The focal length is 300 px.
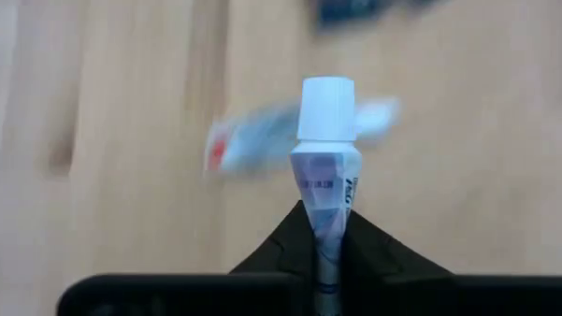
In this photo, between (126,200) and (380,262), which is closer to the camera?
(380,262)

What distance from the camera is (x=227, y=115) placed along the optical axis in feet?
0.599

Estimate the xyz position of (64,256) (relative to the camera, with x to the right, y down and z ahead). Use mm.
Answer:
(-126, 57, 177)

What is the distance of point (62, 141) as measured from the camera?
18.8 centimetres

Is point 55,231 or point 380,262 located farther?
point 55,231

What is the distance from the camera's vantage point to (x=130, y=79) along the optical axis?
0.628 ft

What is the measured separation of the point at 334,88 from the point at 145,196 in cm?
13.8

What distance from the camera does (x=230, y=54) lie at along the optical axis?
7.43 inches

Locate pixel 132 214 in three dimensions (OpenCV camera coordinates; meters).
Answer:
(-0.087, 0.033, 0.178)

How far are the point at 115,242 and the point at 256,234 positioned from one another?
83 millimetres

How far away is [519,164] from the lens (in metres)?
0.164

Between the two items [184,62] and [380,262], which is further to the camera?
[184,62]

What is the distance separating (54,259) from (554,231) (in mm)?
280

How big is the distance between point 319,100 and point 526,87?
0.157m

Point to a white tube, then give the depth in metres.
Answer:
(325, 181), 0.082 metres

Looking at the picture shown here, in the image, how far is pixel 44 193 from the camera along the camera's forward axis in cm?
18.4

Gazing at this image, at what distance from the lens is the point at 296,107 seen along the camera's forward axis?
0.590 ft

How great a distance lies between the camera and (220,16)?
193mm
